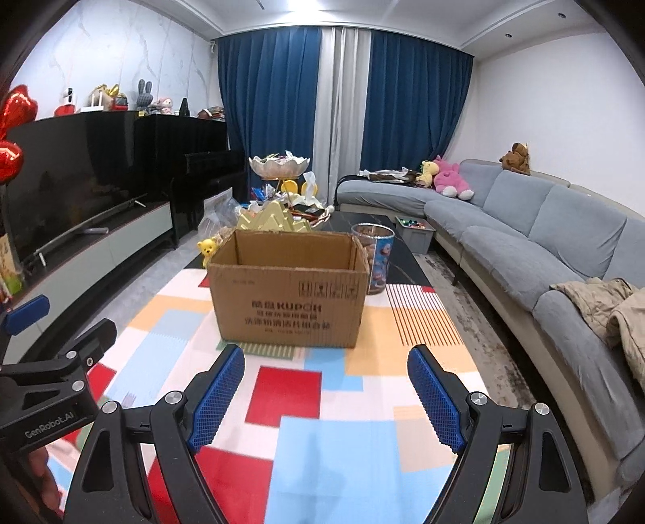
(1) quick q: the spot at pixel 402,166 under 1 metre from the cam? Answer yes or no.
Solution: No.
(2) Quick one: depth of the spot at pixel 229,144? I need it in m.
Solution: Roughly 2.518 metres.
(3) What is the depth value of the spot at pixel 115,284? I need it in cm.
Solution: Roughly 120.8 centimetres.
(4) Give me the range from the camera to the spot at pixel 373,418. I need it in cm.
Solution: Roughly 29.3 centimetres.
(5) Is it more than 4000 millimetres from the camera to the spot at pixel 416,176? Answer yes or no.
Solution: No.
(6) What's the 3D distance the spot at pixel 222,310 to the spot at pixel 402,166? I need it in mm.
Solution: Roughly 2794 millimetres.
